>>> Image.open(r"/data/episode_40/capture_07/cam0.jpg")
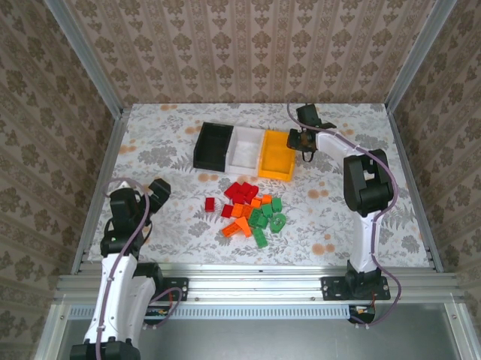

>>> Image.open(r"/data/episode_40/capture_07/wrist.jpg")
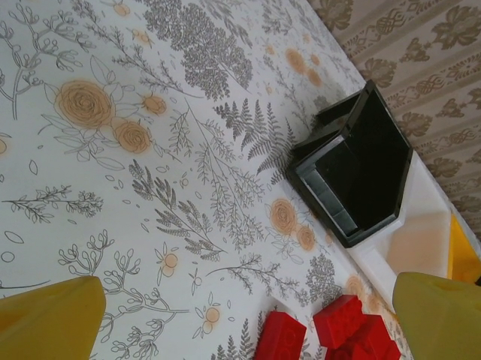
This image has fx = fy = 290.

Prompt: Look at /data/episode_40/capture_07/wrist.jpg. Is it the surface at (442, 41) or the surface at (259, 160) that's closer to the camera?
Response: The surface at (259, 160)

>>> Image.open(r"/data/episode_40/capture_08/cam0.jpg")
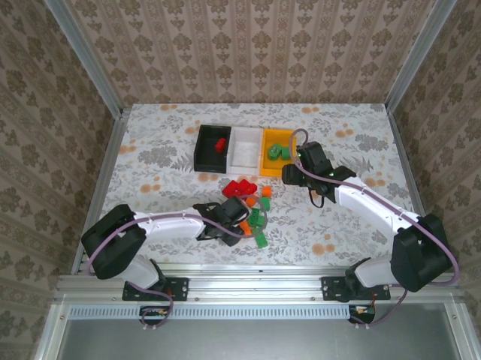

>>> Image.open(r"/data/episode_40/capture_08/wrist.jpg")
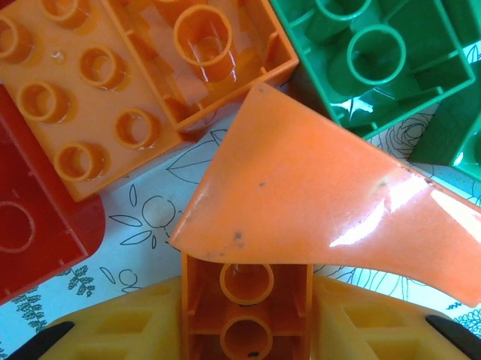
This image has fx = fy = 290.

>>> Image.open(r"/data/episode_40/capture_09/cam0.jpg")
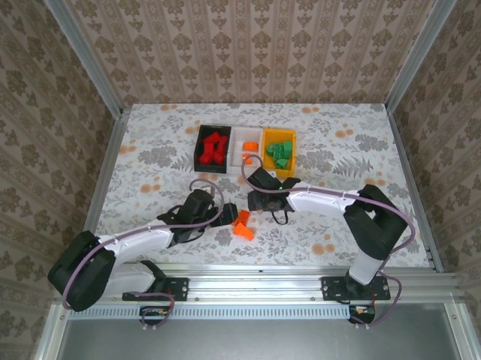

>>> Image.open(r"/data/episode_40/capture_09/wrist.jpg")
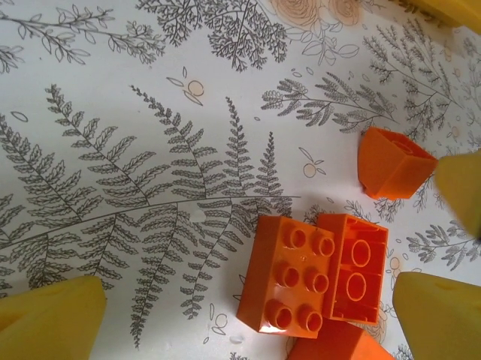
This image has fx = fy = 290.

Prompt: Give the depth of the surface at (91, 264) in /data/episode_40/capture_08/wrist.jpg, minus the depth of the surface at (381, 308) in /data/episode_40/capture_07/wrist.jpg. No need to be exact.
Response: -300 mm

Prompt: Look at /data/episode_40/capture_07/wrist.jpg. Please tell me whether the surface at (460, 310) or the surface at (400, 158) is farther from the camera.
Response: The surface at (400, 158)

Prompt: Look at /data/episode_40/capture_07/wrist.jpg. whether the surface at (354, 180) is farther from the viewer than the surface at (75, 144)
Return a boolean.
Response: True

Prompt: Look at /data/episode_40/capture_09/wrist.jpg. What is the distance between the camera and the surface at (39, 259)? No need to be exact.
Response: Around 100 mm

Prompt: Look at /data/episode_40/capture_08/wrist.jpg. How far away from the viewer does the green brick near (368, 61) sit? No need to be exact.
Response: Around 81 mm

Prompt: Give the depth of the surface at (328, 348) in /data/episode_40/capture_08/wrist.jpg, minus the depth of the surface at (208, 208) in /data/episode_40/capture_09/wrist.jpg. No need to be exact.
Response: -64 mm

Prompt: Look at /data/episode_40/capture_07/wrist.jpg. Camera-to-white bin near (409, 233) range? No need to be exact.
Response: Around 438 mm

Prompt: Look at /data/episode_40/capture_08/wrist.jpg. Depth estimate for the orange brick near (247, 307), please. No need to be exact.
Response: Around 75 mm

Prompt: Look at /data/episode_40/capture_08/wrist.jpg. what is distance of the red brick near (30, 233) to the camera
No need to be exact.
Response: Around 73 mm

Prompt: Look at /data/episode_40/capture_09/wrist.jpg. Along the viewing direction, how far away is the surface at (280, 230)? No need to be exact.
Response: Around 125 mm

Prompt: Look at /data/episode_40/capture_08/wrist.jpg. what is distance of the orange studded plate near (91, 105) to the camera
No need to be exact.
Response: Around 69 mm

